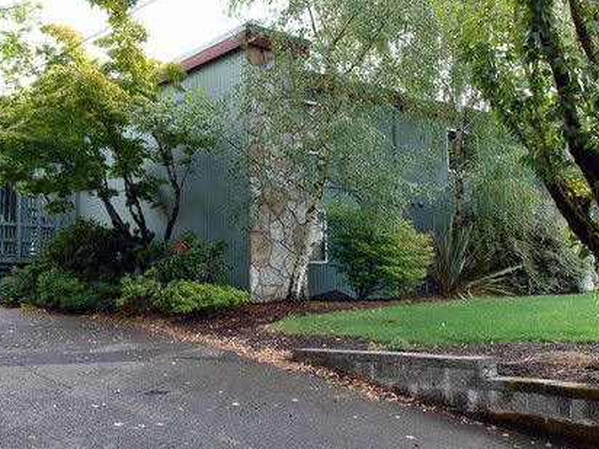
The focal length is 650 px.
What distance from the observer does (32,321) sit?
11.6m

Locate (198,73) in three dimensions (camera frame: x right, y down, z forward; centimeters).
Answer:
(-225, -337, 1437)

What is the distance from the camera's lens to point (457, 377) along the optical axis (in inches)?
236

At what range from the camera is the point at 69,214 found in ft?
60.8

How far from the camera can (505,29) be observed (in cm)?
614

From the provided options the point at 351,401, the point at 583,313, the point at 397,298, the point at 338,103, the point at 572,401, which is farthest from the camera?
the point at 397,298

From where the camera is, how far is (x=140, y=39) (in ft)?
41.6

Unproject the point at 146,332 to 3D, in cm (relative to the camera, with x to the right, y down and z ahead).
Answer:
(-238, 167, 1020)

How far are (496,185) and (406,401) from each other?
885 centimetres

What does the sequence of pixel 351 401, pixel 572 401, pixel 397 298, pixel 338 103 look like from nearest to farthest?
pixel 572 401 < pixel 351 401 < pixel 338 103 < pixel 397 298

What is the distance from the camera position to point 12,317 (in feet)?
40.6

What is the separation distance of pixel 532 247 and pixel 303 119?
7.34m

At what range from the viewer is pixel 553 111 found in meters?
5.67

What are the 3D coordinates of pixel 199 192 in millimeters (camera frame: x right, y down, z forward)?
(-2170, -701, 14170)

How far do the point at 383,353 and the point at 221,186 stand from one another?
7.51 meters

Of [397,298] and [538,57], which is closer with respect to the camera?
[538,57]

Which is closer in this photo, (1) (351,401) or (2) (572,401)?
(2) (572,401)

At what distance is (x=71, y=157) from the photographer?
12.4 metres

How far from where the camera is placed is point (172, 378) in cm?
685

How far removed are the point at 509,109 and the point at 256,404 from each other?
3552 millimetres

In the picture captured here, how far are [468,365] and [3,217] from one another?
14083mm

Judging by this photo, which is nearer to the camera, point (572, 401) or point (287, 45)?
point (572, 401)

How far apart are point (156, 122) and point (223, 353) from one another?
5330mm
